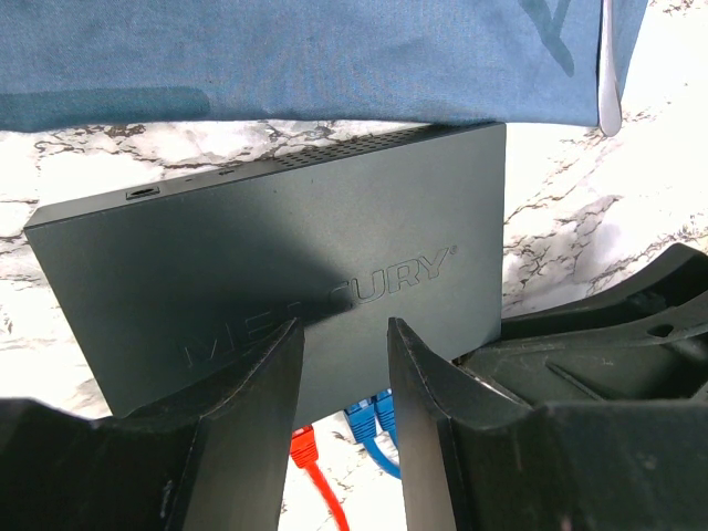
Q1. Which is at less depth: pixel (197,313) or pixel (597,82)?
A1. pixel (197,313)

Q2. For this image, determine the depth of pixel (644,389).
A2. 18.4 cm

Q3. nearer the camera? pixel (230,22) or pixel (423,222)
A3. pixel (230,22)

Q4. Compute the depth of pixel (28,355) in camera coordinates.
A4. 13.9 cm

Q5. Could you estimate how far pixel (313,154) is from the camera?
A5. 14.8 cm

